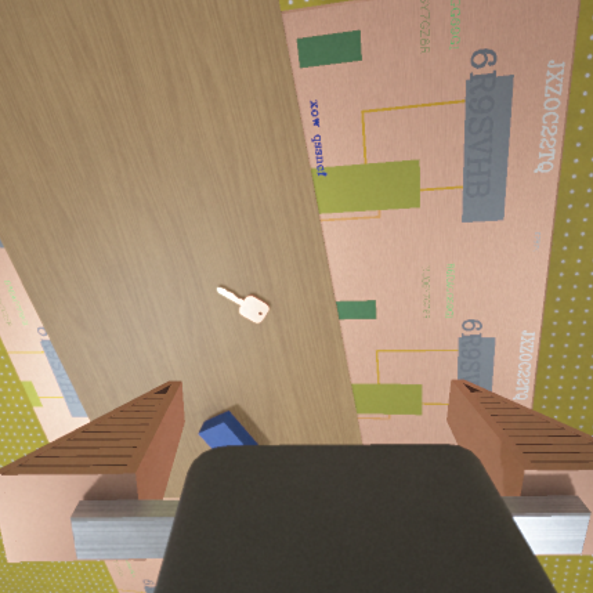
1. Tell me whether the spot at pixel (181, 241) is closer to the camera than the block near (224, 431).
yes
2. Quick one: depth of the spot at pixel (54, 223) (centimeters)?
47.7 cm
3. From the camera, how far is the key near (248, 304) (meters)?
0.481 m
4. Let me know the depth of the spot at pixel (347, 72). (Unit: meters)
0.370 m
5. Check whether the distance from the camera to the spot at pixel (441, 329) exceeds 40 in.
no
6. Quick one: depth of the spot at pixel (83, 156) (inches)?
17.2 in
